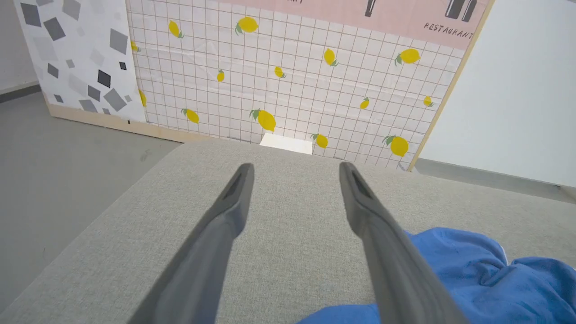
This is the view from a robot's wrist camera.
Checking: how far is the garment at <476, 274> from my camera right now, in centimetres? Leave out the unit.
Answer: 22.5
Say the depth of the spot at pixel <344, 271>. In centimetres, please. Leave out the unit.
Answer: 25.1
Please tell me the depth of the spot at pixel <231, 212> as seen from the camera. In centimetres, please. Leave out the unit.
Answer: 8.4
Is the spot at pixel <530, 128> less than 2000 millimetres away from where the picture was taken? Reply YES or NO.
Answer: YES.
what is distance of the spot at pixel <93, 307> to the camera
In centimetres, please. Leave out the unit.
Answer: 19.3
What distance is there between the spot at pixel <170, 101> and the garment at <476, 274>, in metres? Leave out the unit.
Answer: 1.098
